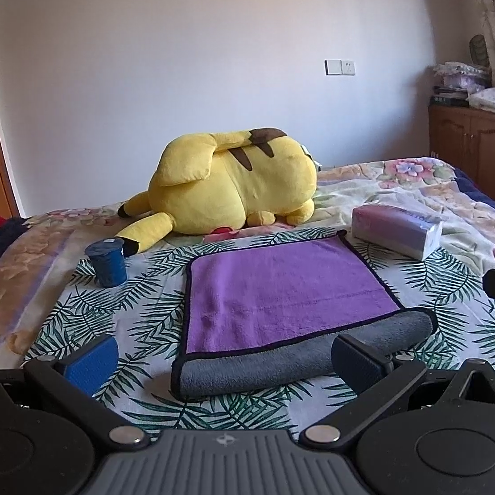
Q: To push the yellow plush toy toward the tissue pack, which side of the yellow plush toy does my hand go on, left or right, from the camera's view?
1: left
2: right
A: 1
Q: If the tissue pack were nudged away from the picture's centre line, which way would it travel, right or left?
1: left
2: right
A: 2
